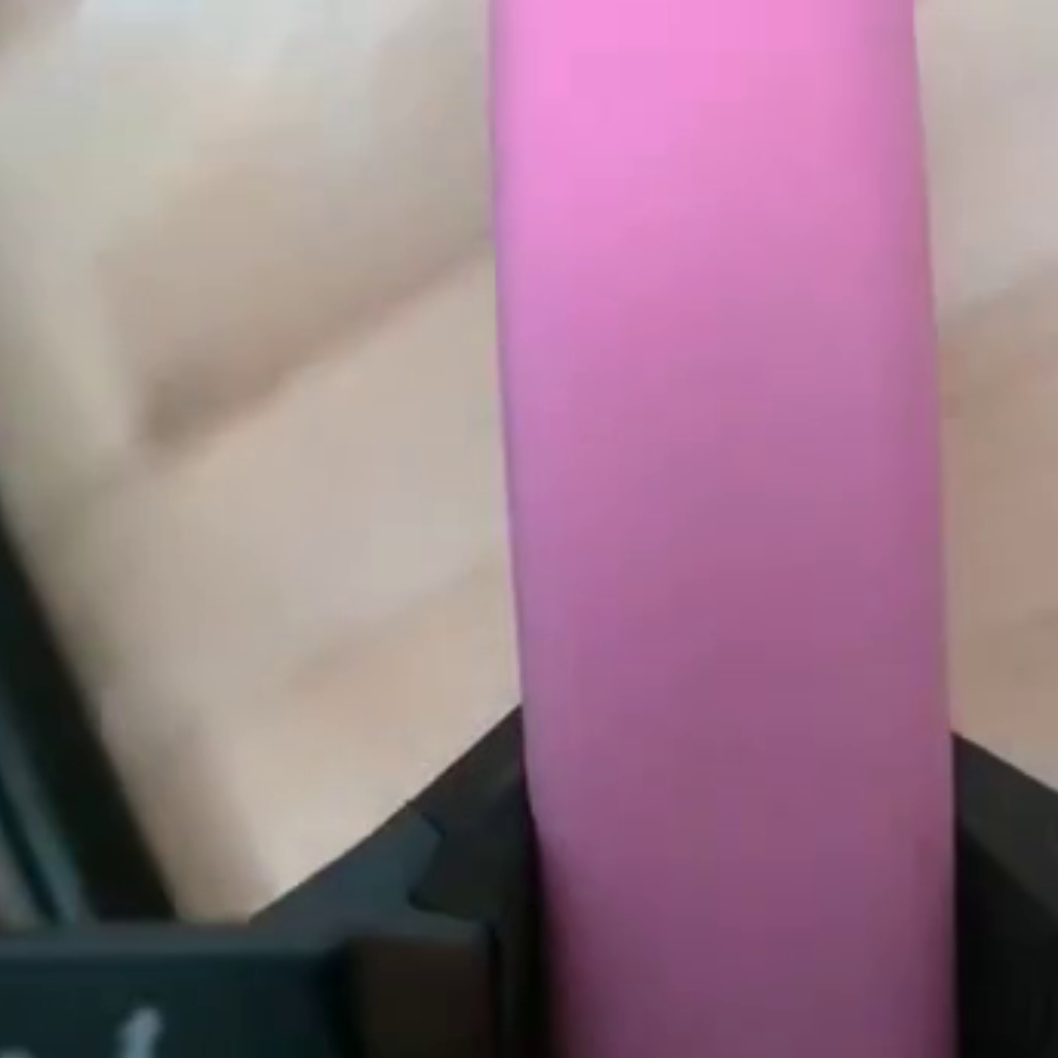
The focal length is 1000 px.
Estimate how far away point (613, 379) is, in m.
0.070
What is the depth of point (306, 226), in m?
0.184
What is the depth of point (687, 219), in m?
0.069
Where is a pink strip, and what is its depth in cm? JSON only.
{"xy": [711, 189], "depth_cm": 6.9}
